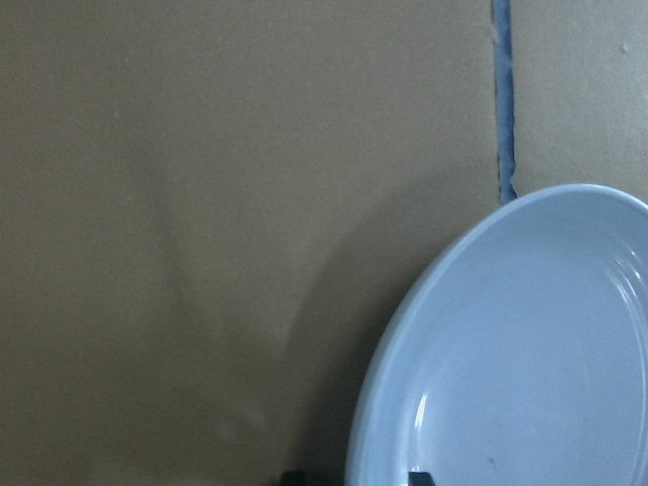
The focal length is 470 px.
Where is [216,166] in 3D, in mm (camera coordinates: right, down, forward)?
(-32, -24, 141)

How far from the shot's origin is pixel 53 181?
0.123 meters

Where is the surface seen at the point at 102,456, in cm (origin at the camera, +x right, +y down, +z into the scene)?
(-6.1, 5.8, 12.9)

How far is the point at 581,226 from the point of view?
192 mm

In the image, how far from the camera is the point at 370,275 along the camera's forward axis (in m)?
0.164

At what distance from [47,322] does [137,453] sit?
45 mm

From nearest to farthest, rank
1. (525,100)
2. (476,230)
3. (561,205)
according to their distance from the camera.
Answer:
(476,230) → (561,205) → (525,100)

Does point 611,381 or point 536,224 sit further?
point 611,381

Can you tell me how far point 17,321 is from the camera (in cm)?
12.0

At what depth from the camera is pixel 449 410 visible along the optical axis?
175mm

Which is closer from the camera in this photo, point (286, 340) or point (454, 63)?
point (286, 340)

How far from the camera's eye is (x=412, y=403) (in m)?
0.165

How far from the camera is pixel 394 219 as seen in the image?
6.62 inches

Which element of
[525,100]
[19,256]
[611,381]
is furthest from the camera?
[611,381]

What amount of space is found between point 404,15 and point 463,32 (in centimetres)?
2.7

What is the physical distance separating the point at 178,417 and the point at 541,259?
0.490 feet

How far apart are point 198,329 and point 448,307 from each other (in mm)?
86

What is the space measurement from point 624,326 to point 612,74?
0.387ft

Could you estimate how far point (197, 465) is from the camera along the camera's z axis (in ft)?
0.461

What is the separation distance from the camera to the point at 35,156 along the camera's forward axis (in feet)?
0.397

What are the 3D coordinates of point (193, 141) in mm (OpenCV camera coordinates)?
(-38, -31, 138)

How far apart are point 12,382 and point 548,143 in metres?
0.209

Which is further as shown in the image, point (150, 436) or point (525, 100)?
point (525, 100)
